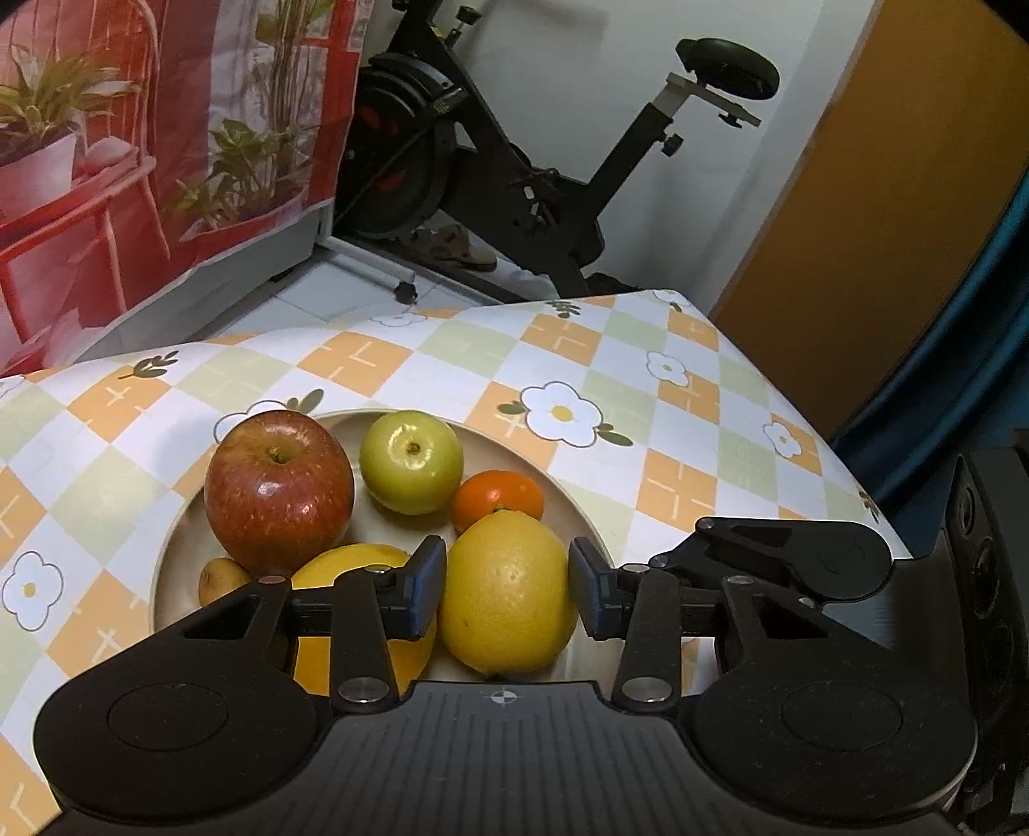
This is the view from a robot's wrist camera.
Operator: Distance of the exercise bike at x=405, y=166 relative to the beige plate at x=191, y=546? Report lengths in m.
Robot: A straight line from the beige plate at x=191, y=546 to the exercise bike at x=405, y=166 would be 1.101 m long.
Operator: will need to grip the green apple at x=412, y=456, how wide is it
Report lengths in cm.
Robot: A grasp on the green apple at x=412, y=456 requires a jaw opening of about 4.6 cm.
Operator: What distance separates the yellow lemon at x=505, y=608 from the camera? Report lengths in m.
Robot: The yellow lemon at x=505, y=608 lies at roughly 0.139 m from the camera.
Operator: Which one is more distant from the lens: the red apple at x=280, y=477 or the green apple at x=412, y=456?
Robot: Comparing the green apple at x=412, y=456 and the red apple at x=280, y=477, the more distant object is the green apple.
